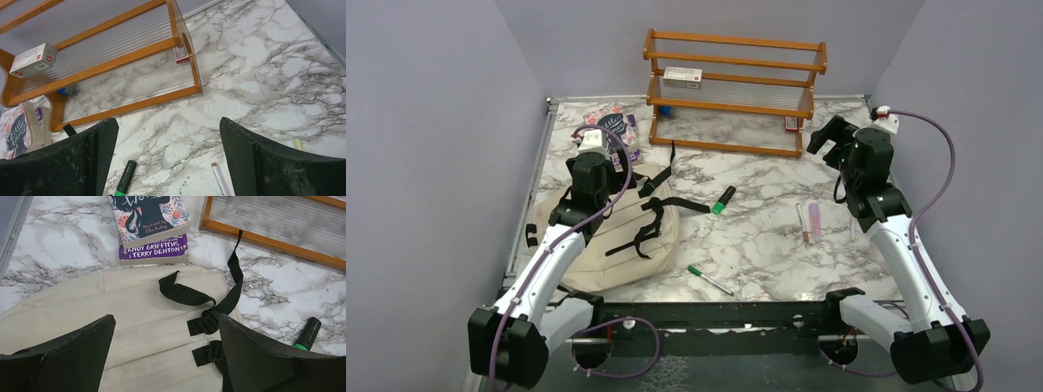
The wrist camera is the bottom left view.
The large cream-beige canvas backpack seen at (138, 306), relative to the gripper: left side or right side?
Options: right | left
left
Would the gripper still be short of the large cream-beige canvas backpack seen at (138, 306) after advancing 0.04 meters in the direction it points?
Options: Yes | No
Yes
